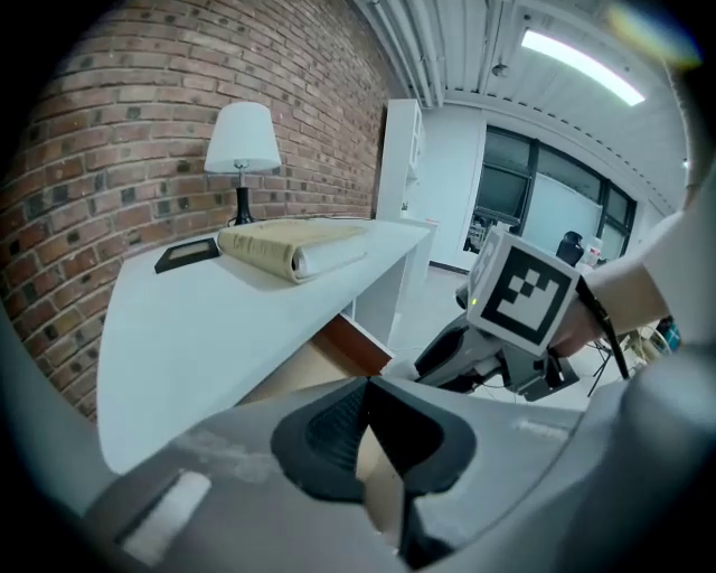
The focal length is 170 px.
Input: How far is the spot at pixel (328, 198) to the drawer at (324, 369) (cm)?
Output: 97.9 cm
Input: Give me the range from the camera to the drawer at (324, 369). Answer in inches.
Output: 13.5 in
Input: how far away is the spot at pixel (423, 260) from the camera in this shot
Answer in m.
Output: 1.543 m
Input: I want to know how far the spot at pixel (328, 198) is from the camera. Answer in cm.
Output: 96.3 cm
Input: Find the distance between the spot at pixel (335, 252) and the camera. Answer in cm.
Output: 20.6 cm
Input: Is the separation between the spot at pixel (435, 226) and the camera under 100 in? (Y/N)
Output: Y
